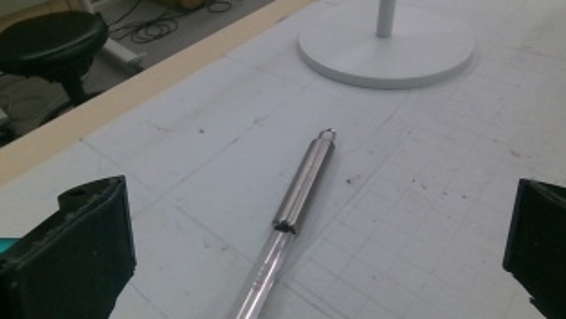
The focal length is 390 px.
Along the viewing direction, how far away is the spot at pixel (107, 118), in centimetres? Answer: around 41.8 cm
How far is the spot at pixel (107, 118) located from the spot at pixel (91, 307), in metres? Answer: around 0.387 m
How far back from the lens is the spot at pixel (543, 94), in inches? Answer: around 15.5 in
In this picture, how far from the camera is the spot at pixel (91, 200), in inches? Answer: around 3.0 in
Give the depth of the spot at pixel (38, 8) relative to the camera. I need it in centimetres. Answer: around 180.9 cm
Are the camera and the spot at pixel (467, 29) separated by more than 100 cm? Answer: no
